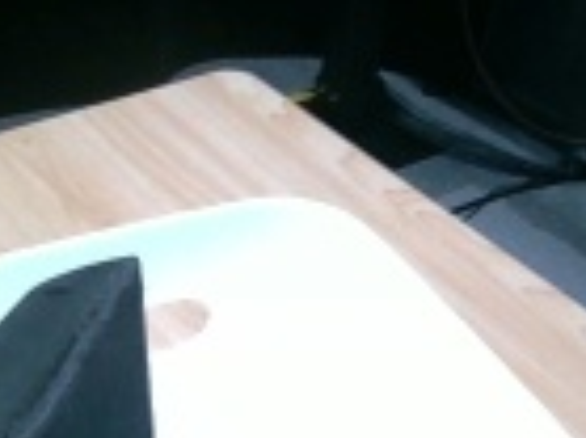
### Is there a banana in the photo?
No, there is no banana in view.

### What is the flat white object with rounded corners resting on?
It is resting on a light wooden surface.

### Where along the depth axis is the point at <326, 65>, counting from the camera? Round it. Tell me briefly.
Close to 160 cm.

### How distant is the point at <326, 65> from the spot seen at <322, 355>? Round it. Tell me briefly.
128 cm

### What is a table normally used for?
Putting things on

